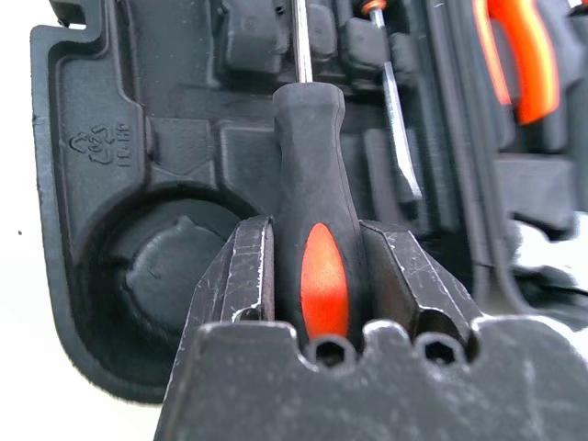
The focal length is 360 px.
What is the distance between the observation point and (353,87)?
14.1cm

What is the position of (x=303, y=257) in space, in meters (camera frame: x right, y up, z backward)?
(0.003, -0.009, -0.080)

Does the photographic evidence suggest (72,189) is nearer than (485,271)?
Yes

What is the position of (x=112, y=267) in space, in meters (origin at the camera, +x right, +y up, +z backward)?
(-0.050, -0.014, -0.102)

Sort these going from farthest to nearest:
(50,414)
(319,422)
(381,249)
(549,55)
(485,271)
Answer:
(549,55) > (485,271) > (50,414) > (381,249) > (319,422)

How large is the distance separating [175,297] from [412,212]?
9.0cm

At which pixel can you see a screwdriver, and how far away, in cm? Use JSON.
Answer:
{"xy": [310, 258], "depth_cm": 8.0}

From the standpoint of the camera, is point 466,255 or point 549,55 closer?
point 466,255

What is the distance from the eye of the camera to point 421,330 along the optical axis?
60 mm

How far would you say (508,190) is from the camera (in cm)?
14.7

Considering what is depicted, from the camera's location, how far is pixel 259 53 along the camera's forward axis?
12.4cm

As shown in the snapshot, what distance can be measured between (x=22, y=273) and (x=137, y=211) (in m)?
0.040

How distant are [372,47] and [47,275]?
13.3 cm

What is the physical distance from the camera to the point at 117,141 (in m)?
0.101

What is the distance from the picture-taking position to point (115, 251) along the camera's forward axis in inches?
4.02

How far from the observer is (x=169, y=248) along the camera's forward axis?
0.348 feet

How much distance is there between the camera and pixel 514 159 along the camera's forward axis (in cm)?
15.2

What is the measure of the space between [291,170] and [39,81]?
72 millimetres
